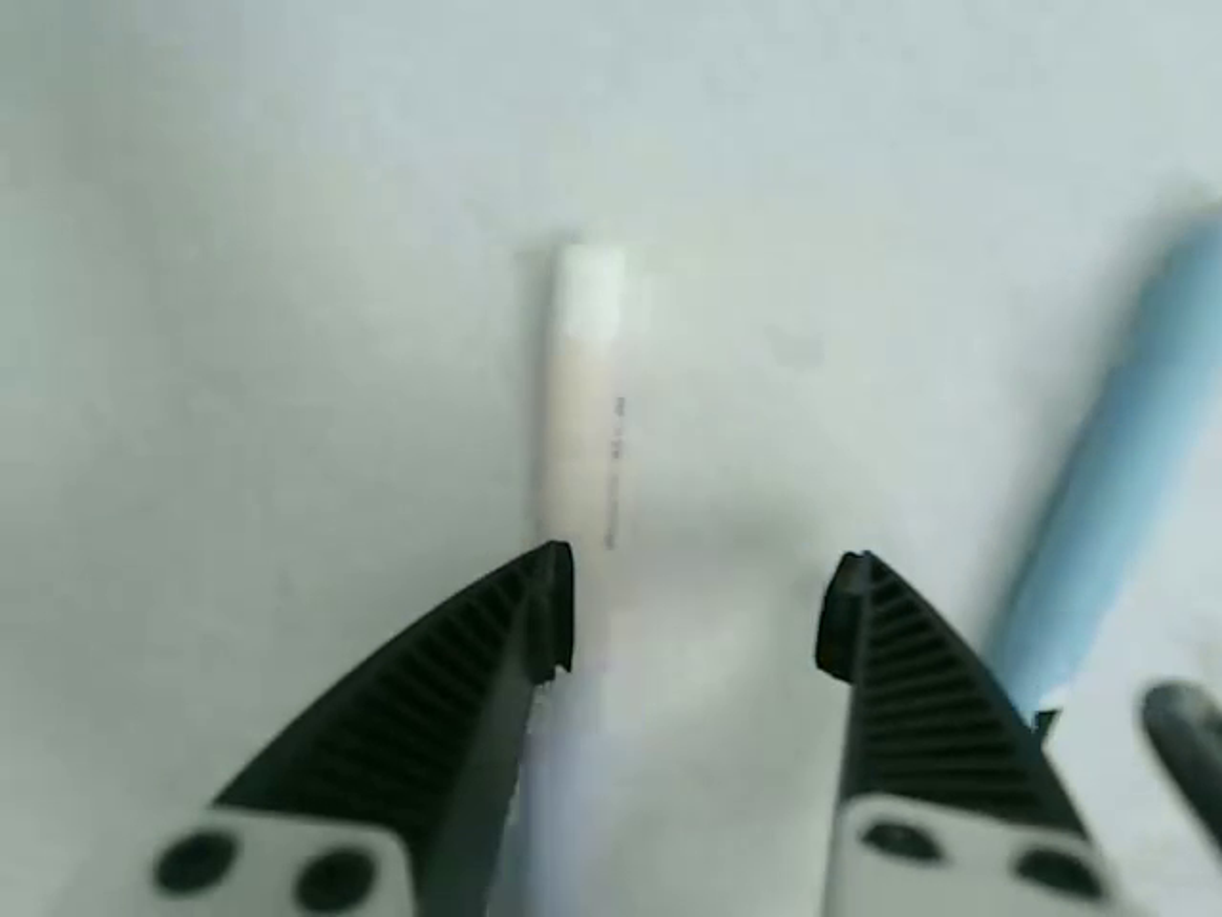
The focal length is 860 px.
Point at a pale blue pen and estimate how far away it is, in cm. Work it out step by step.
Location: (1108, 488)
Edge pixels: (1075, 441), (1172, 484)
Size in the image = sqrt((1172 - 1075)^2 + (484 - 441)^2) = 106 px
Physical size: about 1.7 cm
Depth = focal length * physical size / size in the image = 860 * 1.7 / 106 = 13.8 cm
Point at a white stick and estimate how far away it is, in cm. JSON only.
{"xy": [583, 409], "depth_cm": 15.2}
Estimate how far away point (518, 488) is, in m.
0.158
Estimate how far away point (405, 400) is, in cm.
15.8
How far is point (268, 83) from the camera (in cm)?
14.8
